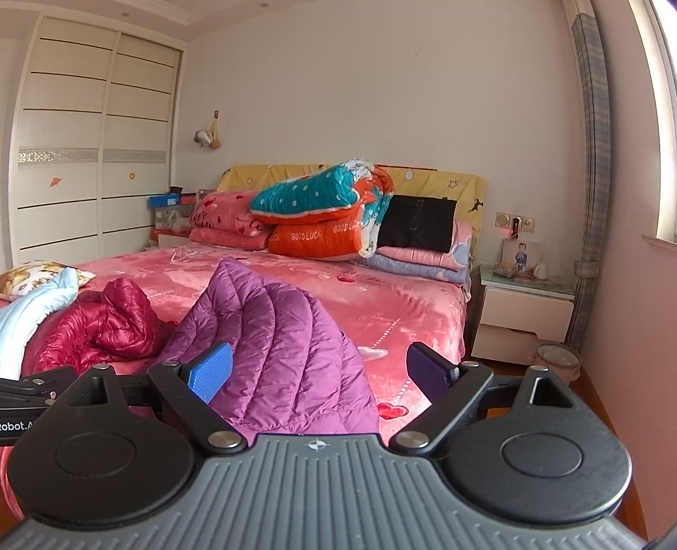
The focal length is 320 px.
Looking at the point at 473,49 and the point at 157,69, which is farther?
the point at 157,69

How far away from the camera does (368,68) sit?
1763 millimetres

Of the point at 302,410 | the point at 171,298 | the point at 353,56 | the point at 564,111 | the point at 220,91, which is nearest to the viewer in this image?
the point at 302,410

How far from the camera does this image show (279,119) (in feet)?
6.814

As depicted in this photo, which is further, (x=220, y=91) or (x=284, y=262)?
(x=220, y=91)

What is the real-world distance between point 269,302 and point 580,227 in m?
1.824

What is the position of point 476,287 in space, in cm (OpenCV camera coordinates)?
(75.0, 6.7, 162.3)

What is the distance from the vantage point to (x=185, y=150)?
246.6 cm

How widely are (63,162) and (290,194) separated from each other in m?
1.796

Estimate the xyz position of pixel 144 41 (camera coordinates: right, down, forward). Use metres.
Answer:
(-1.658, -2.030, 1.829)

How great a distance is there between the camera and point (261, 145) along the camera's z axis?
2.177m

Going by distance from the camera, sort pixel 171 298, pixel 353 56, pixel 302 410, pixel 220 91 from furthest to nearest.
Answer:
pixel 220 91 → pixel 353 56 → pixel 171 298 → pixel 302 410

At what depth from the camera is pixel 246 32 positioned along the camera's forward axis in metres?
2.008

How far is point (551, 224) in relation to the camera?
60.53 inches

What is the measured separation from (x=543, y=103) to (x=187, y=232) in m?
2.566

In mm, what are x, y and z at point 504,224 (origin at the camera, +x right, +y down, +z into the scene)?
(957, -288, 1651)

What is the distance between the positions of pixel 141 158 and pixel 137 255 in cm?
132.4

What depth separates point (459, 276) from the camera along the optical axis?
55.27 inches

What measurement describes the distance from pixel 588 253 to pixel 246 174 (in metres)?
2.252

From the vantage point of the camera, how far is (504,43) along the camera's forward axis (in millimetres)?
1379

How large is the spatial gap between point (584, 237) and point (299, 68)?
2.101 m

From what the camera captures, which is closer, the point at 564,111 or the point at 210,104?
the point at 564,111

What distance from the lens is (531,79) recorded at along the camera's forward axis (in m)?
1.380
